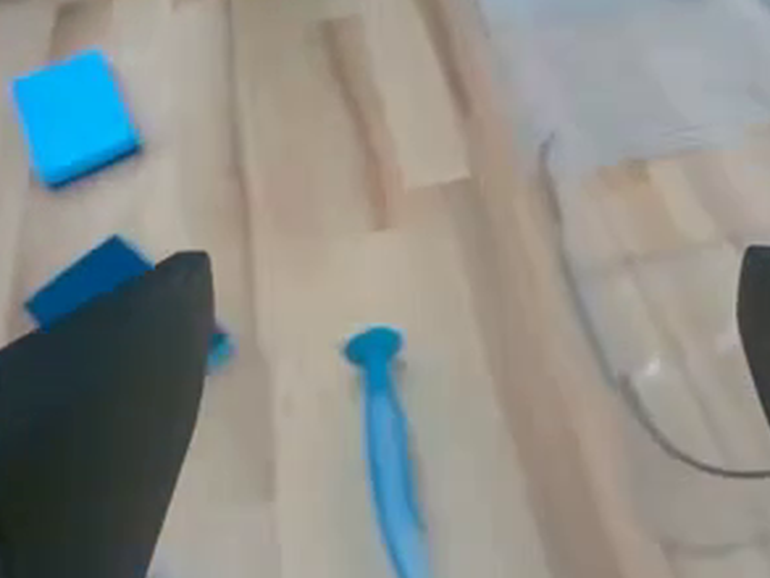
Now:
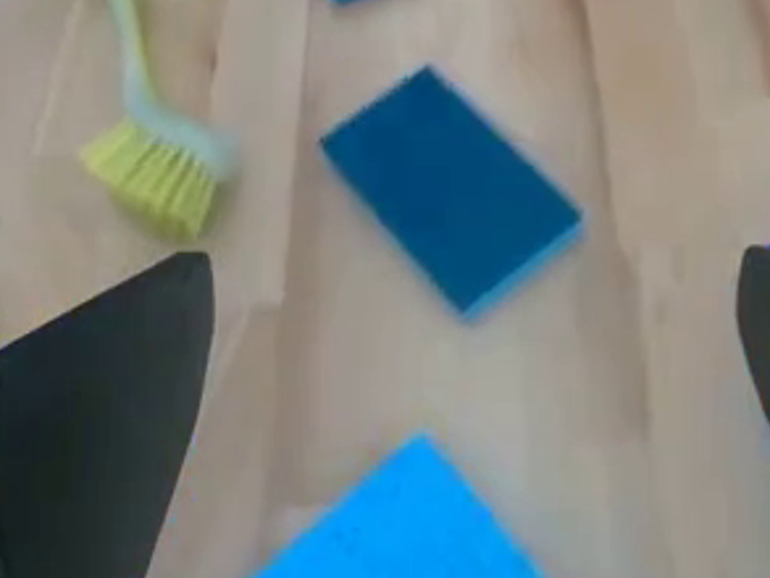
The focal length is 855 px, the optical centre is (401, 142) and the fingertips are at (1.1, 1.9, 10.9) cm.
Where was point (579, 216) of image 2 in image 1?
[228, 336]
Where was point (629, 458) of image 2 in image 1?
[259, 520]
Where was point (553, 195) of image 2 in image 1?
[210, 323]
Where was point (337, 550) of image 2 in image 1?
out of view
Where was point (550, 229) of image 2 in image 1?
[203, 348]
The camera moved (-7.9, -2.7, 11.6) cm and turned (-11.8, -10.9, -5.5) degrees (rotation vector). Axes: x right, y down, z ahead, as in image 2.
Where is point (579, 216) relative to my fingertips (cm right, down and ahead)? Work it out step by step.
Same point in image 1: (228, 336)
Lens distortion: small
With the camera's turn undone = (228, 336) rotated by (11.8, 10.9, 5.5) degrees = (387, 145)
Shift in x = 387 − 579 = -192 px
Pixels from centre = 387 − 401 = -14 px
Depth = (focal length × move right − pixels from centre × move ahead) ÷ shift = (855 × (-7.9) − (-14) × 11.6) ÷ (-192) = (-6754.5 − (-162.4)) ÷ (-192) = -6592.1 ÷ (-192) = 34.3 cm
Right of the camera = (x − centre x) × depth ÷ focal length = (579 − 401) × 34.3 ÷ 855 = 7.1 cm
Down from the camera = (y − centre y) × depth ÷ focal length = (216 − 142) × 34.3 ÷ 855 = 3.0 cm
Offset = (right, down, depth) − fingertips = (7.1, 3.0, 34.3) − (1.1, 1.9, 10.9) = (6.0, 1.1, 23.4) cm
Between the fingers? no
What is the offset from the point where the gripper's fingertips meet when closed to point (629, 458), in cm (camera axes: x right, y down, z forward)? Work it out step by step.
Same point in image 1: (259, 520)
Lens distortion: small
With the camera's turn undone = (259, 520) rotated by (11.8, 10.9, 5.5) degrees = (402, 314)
Shift in x = 402 − 629 = -227 px
Pixels from centre = 402 − 401 = 1 px
Depth = (focal length × move right − pixels from centre × move ahead) ÷ shift = (855 × (-7.9) − 1 × 11.6) ÷ (-227) = (-6754.5 − 11.6) ÷ (-227) = -6766.1 ÷ (-227) = 29.8 cm
Right of the camera = (x − centre x) × depth ÷ focal length = (629 − 401) × 29.8 ÷ 855 = 7.9 cm
Down from the camera = (y − centre y) × depth ÷ focal length = (458 − 142) × 29.8 ÷ 855 = 11.0 cm
Offset = (right, down, depth) − fingertips = (7.9, 11.0, 29.8) − (1.1, 1.9, 10.9) = (6.8, 9.1, 18.9) cm
Between the fingers? no
